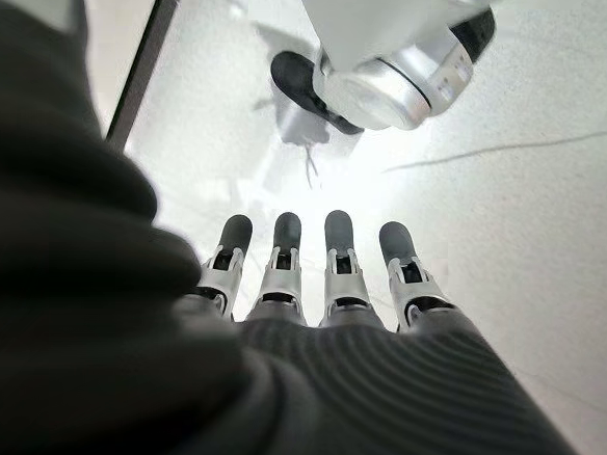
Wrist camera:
From the viewpoint of this photo, the spot at x=252, y=129 is 52.0 cm away.
The segment joining the spot at x=252, y=129 and the spot at x=460, y=129 has a length of 34.3 cm.
The distance of the spot at x=596, y=270 from the spot at x=531, y=331 is about 14.7 cm.
The spot at x=231, y=151 is at a depth of 52.6 cm.
Along the camera's viewing axis, the spot at x=335, y=186 is 53.5 cm out.
